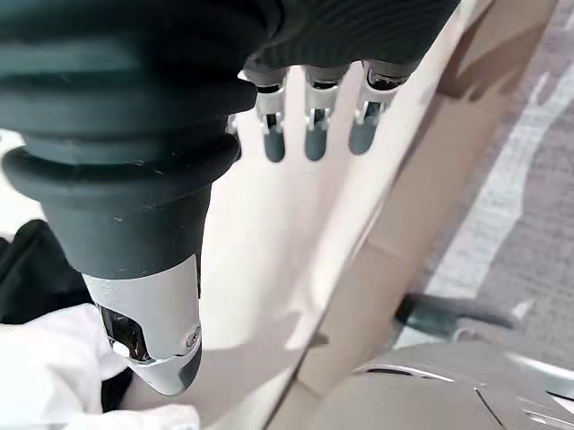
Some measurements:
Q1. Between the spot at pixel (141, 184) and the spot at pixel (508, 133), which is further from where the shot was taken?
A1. spot at pixel (508, 133)

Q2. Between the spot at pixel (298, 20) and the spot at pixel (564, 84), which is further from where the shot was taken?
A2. spot at pixel (564, 84)

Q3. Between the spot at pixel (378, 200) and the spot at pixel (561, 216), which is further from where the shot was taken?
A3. spot at pixel (561, 216)

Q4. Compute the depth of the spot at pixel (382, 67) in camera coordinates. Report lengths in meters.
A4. 0.11

